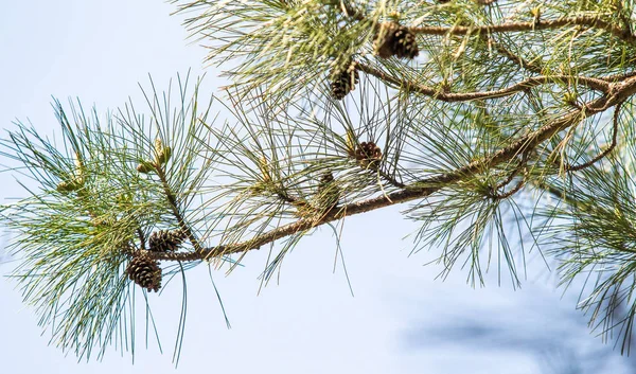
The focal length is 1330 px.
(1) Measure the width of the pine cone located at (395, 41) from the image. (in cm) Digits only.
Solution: 3.4
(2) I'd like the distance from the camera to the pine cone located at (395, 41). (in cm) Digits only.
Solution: 139.1
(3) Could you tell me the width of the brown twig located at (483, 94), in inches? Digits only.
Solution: 0.3
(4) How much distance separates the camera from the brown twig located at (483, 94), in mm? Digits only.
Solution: 1635
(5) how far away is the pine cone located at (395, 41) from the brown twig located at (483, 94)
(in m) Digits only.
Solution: 0.276
